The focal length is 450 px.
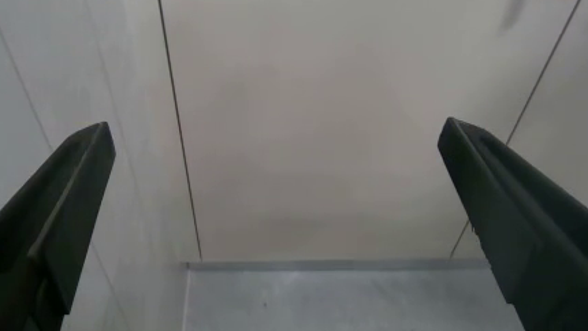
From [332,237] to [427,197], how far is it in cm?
15.1

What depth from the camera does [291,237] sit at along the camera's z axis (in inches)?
27.01

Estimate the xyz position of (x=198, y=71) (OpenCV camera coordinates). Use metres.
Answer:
(-0.097, -0.095, 0.440)

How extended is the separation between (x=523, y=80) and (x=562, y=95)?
55 mm

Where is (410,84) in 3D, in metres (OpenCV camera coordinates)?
(0.123, -0.087, 0.489)

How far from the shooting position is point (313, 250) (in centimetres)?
71.9

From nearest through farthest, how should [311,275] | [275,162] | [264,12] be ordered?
[264,12]
[275,162]
[311,275]

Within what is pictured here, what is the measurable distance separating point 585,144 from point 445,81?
224 mm

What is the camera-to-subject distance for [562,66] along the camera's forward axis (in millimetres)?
488

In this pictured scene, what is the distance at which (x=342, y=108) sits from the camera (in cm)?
50.5

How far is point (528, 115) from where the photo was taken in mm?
536

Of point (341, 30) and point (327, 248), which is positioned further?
point (327, 248)

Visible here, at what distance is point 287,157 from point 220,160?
0.273 ft

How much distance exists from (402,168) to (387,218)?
10.4cm

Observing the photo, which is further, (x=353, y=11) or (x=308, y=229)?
(x=308, y=229)

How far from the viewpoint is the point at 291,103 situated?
489 millimetres

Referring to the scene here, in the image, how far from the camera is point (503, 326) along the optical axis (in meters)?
0.774

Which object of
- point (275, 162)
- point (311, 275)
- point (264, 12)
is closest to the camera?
point (264, 12)

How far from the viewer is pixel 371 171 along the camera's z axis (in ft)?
1.941

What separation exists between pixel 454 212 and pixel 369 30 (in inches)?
13.92

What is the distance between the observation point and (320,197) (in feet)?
2.042

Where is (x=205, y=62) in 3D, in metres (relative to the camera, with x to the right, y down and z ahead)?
(-0.089, -0.103, 0.433)

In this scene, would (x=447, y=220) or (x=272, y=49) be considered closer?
(x=272, y=49)
